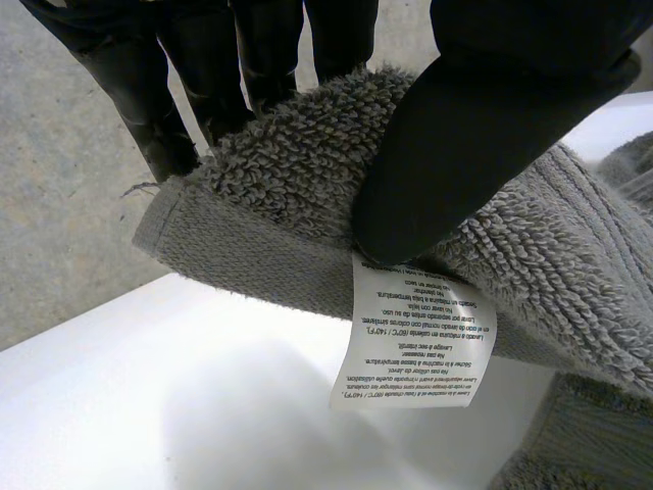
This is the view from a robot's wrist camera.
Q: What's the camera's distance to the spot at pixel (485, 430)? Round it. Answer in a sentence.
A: The distance from the camera to the spot at pixel (485, 430) is 24 cm.
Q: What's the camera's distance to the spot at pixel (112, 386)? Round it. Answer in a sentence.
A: The distance from the camera to the spot at pixel (112, 386) is 37 cm.
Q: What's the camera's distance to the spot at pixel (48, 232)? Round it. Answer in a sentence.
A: The distance from the camera to the spot at pixel (48, 232) is 51 cm.
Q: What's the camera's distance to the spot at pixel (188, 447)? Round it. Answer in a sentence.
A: The distance from the camera to the spot at pixel (188, 447) is 28 cm.
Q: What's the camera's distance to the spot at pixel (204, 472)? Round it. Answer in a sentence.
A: The distance from the camera to the spot at pixel (204, 472) is 26 cm.
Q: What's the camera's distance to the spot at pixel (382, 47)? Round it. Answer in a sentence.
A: The distance from the camera to the spot at pixel (382, 47) is 69 cm.
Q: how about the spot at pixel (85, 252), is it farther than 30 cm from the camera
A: Yes.
